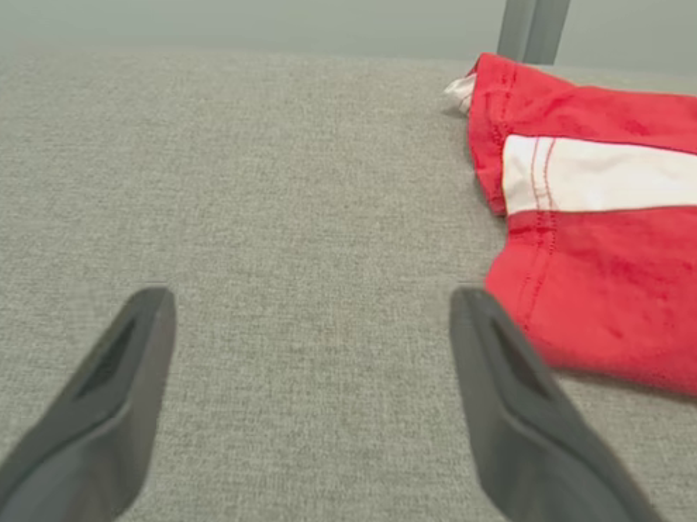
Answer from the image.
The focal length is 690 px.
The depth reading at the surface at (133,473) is 0.081 metres.
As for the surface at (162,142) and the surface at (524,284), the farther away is the surface at (162,142).
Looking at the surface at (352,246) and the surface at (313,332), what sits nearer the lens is the surface at (313,332).
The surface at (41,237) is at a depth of 0.267 metres.
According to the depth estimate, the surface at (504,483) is 0.084 metres from the camera.
